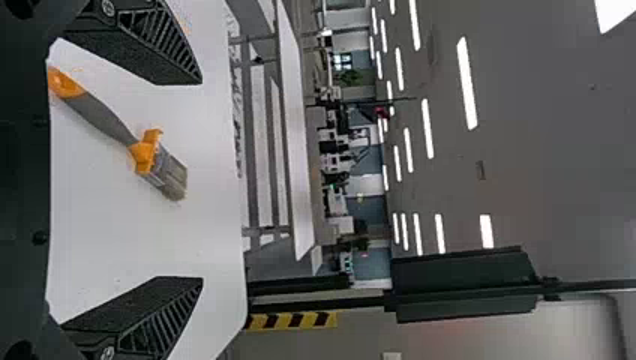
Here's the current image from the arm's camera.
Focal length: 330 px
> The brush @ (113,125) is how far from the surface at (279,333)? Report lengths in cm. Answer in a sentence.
The 3D distance between the surface at (279,333) and the brush @ (113,125) comes to 240.7cm.
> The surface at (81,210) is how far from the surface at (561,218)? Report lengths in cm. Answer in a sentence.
The 3D distance between the surface at (561,218) and the surface at (81,210) comes to 330.1cm.
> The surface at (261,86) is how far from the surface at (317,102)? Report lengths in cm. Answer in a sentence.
The 3D distance between the surface at (317,102) and the surface at (261,86) comes to 377.6cm.
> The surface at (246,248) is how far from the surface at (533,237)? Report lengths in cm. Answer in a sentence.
The 3D distance between the surface at (533,237) and the surface at (246,248) comes to 277.2cm.
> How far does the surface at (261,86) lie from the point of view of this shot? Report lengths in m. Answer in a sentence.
From the lens, the surface at (261,86) is about 4.021m away.
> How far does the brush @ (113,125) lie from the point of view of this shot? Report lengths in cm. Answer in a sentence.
The brush @ (113,125) lies at roughly 32.9cm from the camera.
